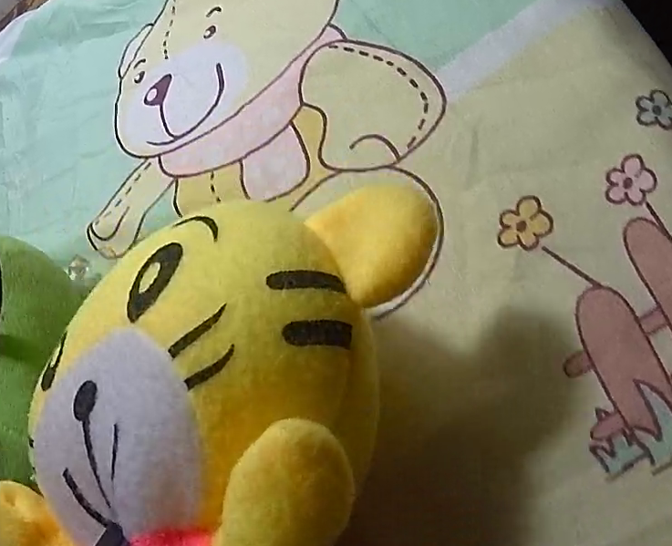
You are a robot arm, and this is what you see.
Estimate how far from the lens pixel (x=115, y=441) is.
A: 222 millimeters B: 127 millimeters C: 72 millimeters D: 41 millimeters
Answer:
B
Compute the depth of pixel (x=36, y=45) in camera coordinates.
A: 454 millimeters B: 191 millimeters C: 294 millimeters
Answer:
A
Camera-to-pixel (x=441, y=197) range?
A: 2031 millimeters B: 229 millimeters C: 475 millimeters D: 982 millimeters
Answer:
B
What's nearer the camera in this picture, pixel (x=229, y=348) or pixel (x=42, y=102)?
A: pixel (x=229, y=348) B: pixel (x=42, y=102)
Answer:
A
Using depth, how far is pixel (x=229, y=348) from pixel (x=577, y=484)?
A: 48 millimeters B: 71 millimeters C: 105 millimeters D: 33 millimeters
Answer:
C
